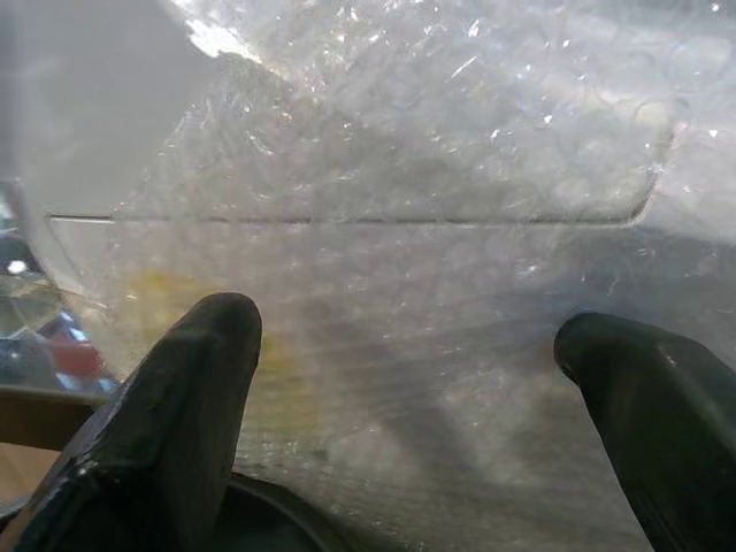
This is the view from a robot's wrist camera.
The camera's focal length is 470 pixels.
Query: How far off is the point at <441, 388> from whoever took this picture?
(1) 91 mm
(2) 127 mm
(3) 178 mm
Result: 2
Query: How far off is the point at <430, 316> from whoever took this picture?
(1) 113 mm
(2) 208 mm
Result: 1
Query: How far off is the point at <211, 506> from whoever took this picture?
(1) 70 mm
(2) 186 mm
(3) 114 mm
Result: 1
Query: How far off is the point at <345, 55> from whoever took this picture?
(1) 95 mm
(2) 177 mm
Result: 1
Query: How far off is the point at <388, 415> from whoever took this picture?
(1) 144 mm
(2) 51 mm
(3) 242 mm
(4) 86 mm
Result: 1
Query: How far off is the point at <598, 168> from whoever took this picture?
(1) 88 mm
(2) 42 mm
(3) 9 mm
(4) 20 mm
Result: 1
